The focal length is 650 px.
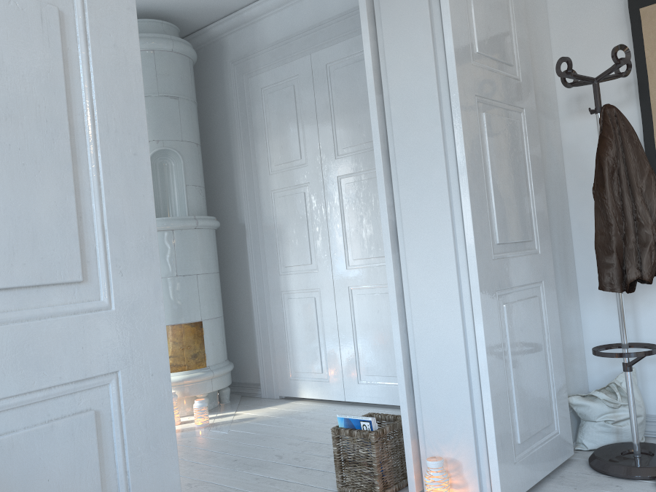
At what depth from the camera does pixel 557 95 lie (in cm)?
318

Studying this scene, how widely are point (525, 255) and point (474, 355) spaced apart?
511 millimetres

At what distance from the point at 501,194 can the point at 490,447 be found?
92 cm

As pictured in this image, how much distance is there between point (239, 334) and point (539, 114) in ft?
9.49

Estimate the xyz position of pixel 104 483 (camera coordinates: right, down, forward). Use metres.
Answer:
(-0.40, 0.42, 1.15)

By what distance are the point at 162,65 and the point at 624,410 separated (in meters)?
3.51

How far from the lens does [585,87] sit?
3083mm

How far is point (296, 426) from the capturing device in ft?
12.5

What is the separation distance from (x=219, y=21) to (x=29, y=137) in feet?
13.2

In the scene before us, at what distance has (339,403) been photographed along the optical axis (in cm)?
430

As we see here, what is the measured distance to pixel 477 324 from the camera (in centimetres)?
225

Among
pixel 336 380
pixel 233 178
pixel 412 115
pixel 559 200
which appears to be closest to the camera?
pixel 412 115

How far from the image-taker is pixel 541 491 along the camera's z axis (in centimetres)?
240

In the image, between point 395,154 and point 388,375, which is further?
point 388,375

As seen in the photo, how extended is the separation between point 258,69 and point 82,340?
377 centimetres

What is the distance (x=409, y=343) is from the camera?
8.13ft

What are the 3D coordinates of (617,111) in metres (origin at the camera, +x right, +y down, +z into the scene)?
(1.15, -0.54, 2.55)

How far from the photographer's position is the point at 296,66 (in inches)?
173

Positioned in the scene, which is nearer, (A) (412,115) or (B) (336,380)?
(A) (412,115)

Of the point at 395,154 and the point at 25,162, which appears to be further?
the point at 395,154

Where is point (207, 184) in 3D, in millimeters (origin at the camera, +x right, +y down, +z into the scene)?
(-959, -487, 5155)

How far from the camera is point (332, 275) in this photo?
14.0 feet

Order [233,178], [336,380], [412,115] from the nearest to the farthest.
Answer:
[412,115] → [336,380] → [233,178]
